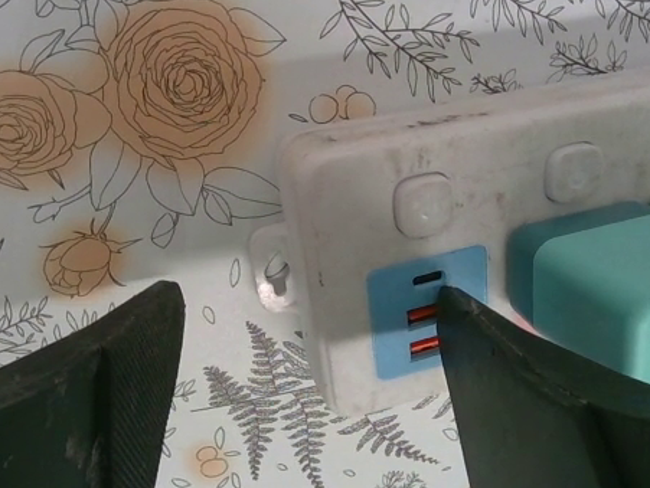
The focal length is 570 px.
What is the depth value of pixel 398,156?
133 millimeters.
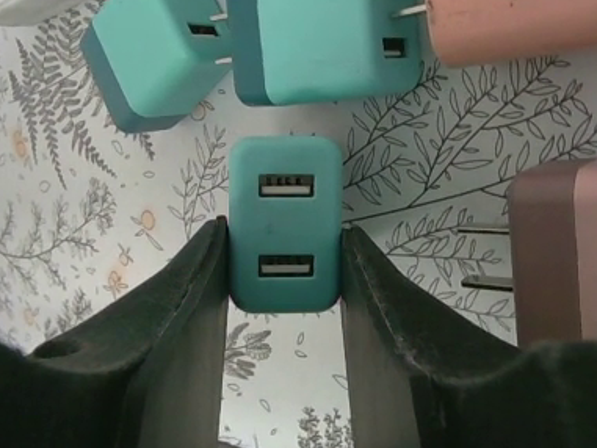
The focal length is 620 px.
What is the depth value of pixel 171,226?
241 millimeters.
